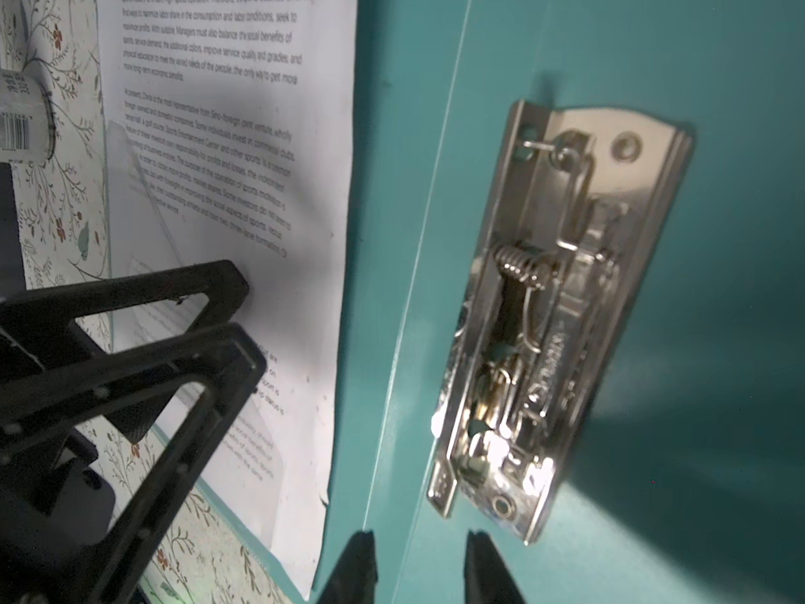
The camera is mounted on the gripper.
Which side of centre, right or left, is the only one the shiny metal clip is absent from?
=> Left.
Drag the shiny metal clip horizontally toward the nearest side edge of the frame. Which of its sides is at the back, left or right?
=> Left.
